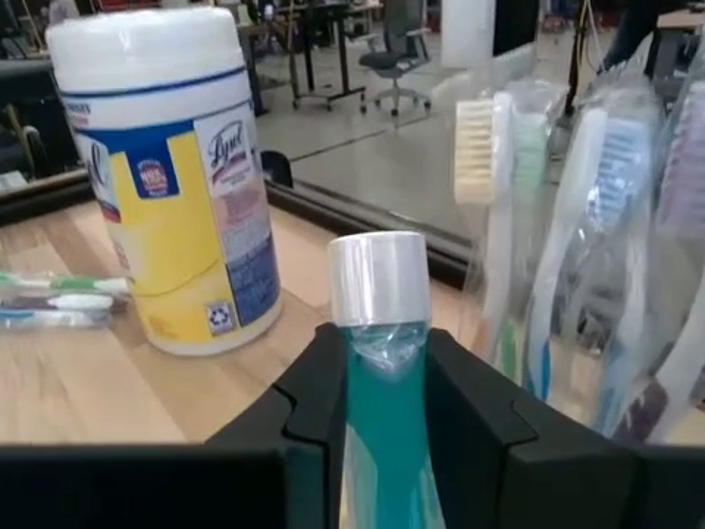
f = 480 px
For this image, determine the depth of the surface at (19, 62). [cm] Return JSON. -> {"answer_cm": 102.9}
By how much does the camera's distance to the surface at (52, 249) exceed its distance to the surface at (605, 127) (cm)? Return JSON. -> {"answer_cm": 38.1}
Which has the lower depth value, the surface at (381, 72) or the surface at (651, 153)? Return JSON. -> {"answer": "surface at (651, 153)"}
